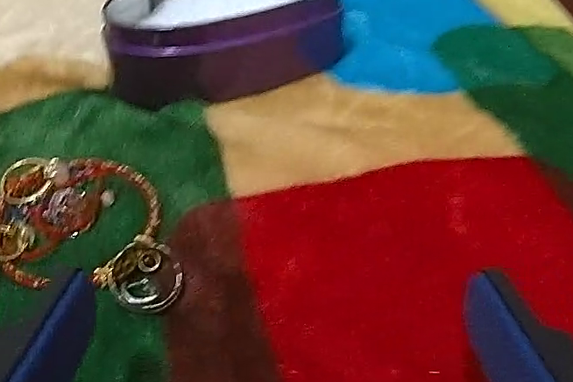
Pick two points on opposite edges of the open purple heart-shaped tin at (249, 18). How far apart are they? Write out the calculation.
True span ≈ 9.8 cm
Edges: (102, 33), (342, 10)
Apparent span = sqrt((342 - 102)^2 + (33 - 10)^2) = 241 px
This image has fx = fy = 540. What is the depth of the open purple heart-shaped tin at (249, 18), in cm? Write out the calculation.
Distance from the camera = focal length * true span / apparent span = 540 * 9.8 / 241 = 22.0 cm
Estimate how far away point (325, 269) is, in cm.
15.3
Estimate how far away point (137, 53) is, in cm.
19.9
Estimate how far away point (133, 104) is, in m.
0.21
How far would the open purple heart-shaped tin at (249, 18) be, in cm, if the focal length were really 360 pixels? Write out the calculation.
Distance from the camera = focal length * true span / apparent span = 360 * 9.8 / 241 = 14.6 cm
